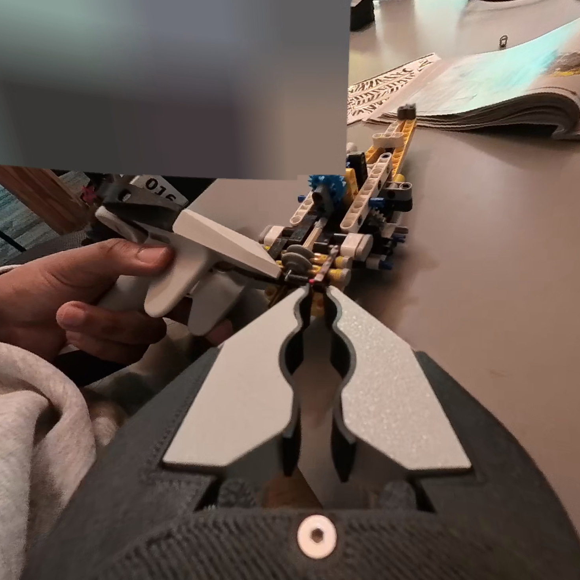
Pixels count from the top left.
The spot at pixel column 495, row 106 appears at a camera distance of 24 centimeters.
Between the spot at pixel column 513, row 390 and the spot at pixel column 390, row 94, the one that lies farther from the camera is the spot at pixel column 390, row 94.
Along the camera's viewing axis, the spot at pixel column 251, row 212 is 31 centimeters out.
The z-distance from the camera to the spot at pixel column 128, row 297 is 21 centimeters.
From the spot at pixel column 251, row 212 to the spot at pixel column 128, row 297 it is 14 centimeters.
The segment joining the spot at pixel column 495, row 106 and the spot at pixel column 390, row 94 has a length of 15 centimeters.
